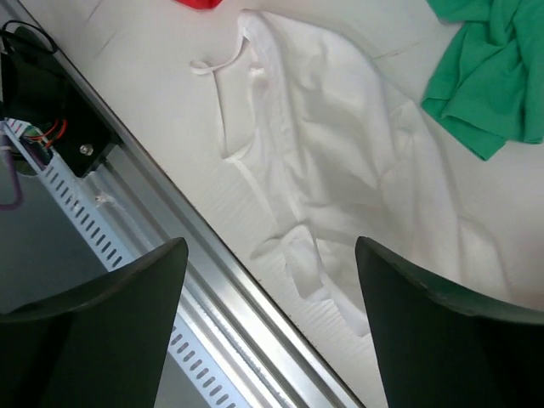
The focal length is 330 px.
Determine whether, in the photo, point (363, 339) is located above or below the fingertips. Below.
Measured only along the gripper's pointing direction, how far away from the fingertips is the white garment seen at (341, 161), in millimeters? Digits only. 144
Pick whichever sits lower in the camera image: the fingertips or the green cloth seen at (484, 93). The fingertips.
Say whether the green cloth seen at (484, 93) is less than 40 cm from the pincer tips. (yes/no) Yes.
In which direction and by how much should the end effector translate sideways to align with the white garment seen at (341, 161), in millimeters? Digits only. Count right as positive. 64
